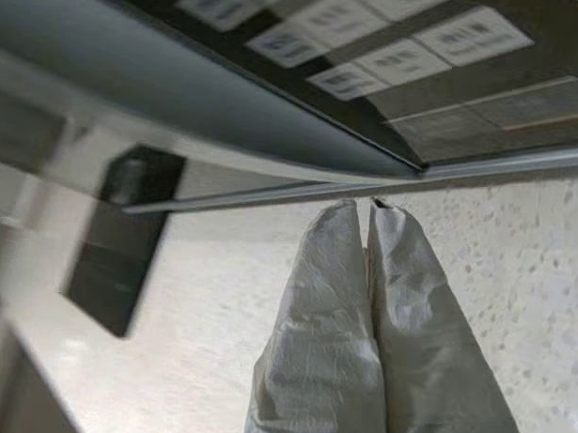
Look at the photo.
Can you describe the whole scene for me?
Two grey, wrinkled gripper fingers point up from the bottom of a tilted view, close together. Above them is a dark surface with pale printed labels and a curved grey bar, and behind them is a light, speckled surface. A dark rectangular object appears blurred on the left.
Find the distance between point (399, 3) and the camera. Use cm. Round it.
12
Which one is more distant from the lens: point (429, 378) or point (463, 134)?
point (463, 134)
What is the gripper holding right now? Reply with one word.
Nothing
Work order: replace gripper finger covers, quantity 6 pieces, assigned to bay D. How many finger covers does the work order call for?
6 pieces
Is it the spot located at (547, 28) or point (194, 316) that's farther from the camera?
point (194, 316)
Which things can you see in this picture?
Two grey gripper fingers, a dark surface with pale labels, a curved grey bar, a dark rectangular object and a pale speckled surface.
I want to know how far the spot located at (371, 23) is from the camera. Use cm. Round it.
13
